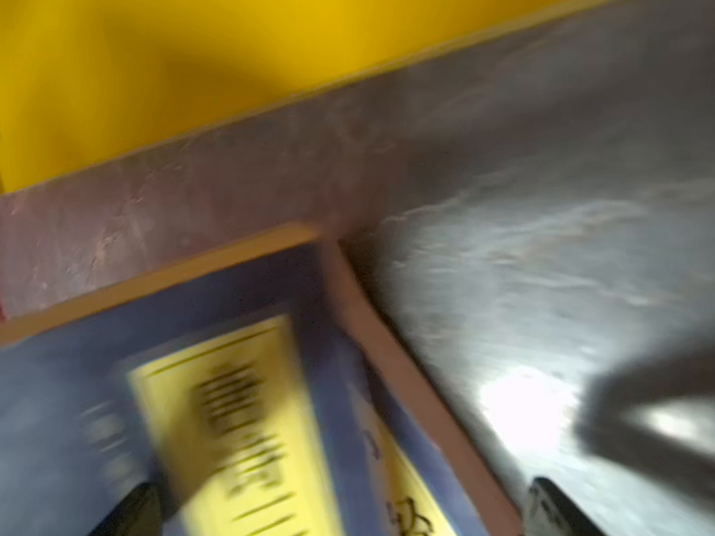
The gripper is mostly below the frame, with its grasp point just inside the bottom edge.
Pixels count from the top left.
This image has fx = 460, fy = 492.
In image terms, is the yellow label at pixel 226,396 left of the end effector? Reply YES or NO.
YES.

